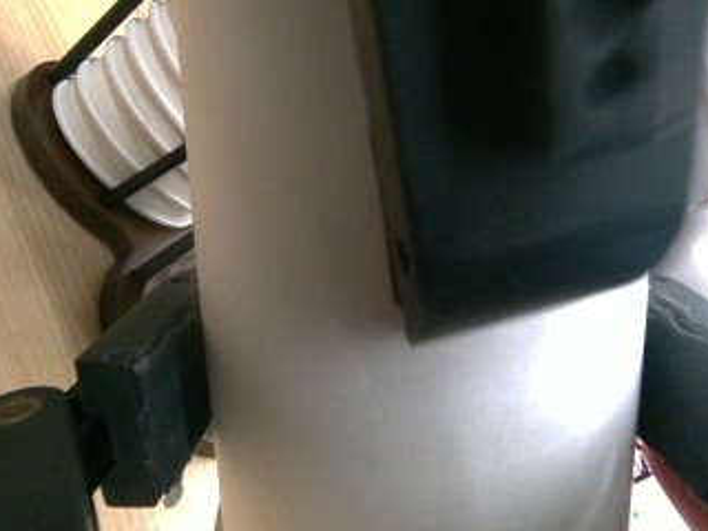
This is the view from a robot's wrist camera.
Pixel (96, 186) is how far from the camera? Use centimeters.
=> 21 centimeters
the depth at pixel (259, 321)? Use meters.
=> 0.06 meters
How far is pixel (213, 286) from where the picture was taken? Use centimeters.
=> 7 centimeters
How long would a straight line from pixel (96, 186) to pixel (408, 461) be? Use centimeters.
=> 20 centimeters
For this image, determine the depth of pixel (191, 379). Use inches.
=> 3 inches
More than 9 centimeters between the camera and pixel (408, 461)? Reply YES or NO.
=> NO
